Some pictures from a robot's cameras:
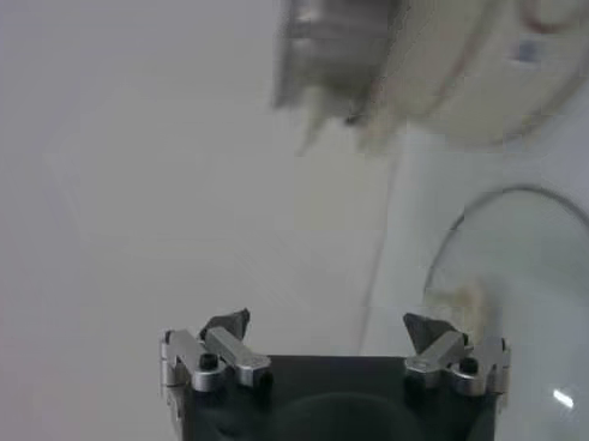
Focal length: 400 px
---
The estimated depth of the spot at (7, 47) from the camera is 25 in.
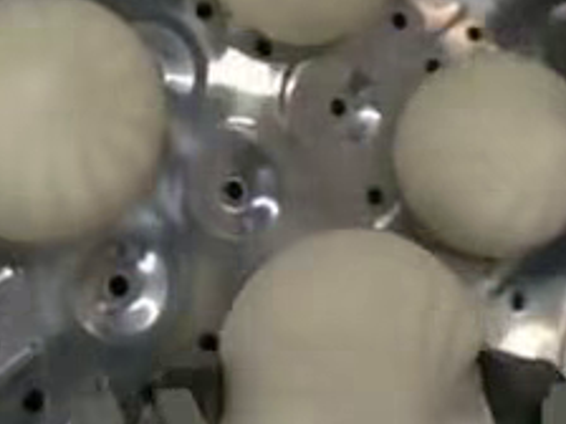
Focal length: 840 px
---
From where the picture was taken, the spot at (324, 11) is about 11 in away.
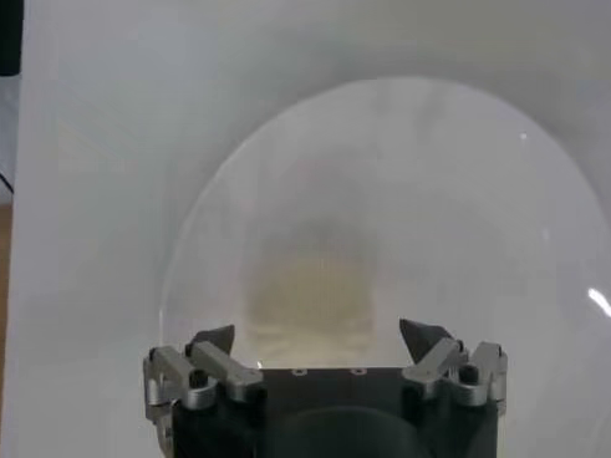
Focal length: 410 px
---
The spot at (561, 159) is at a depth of 11 in.
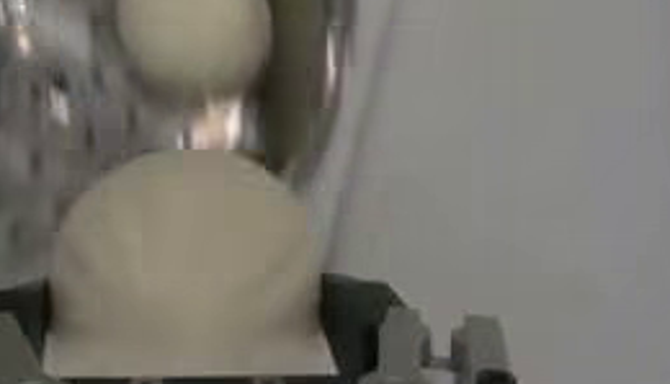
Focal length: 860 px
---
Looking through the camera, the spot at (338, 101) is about 15 in away.
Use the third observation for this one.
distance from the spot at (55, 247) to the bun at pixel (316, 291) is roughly 6 in
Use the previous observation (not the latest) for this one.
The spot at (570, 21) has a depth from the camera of 12 in.
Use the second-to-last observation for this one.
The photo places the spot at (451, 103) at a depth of 11 in.
